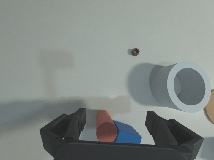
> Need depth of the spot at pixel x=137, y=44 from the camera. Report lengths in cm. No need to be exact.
21 cm.
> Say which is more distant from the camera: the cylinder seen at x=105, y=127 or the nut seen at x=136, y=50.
The nut sits farther back.
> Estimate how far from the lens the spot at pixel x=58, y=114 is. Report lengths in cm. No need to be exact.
It's roughly 16 cm from the lens.
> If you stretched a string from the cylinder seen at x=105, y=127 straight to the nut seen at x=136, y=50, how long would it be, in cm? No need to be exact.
Looks like 18 cm.
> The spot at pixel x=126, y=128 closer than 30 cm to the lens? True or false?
true
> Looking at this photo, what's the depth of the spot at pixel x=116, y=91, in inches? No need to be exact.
Close to 7 in.
